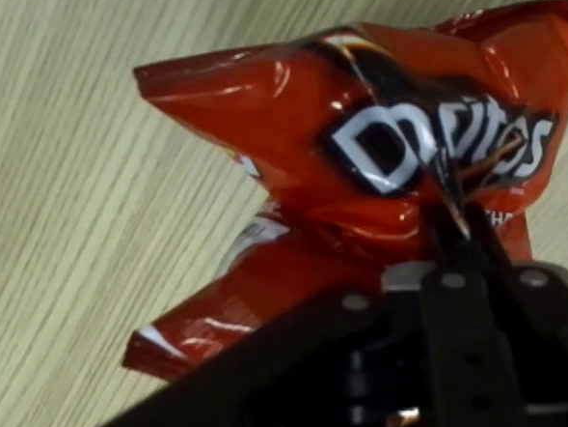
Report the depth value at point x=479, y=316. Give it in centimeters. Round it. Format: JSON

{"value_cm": 11}

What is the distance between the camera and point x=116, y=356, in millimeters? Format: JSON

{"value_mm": 319}

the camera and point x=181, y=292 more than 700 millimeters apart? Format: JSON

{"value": false}

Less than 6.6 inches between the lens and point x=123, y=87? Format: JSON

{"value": false}

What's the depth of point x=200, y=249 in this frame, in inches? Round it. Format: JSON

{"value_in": 11}

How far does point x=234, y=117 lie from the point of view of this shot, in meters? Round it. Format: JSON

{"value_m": 0.15}

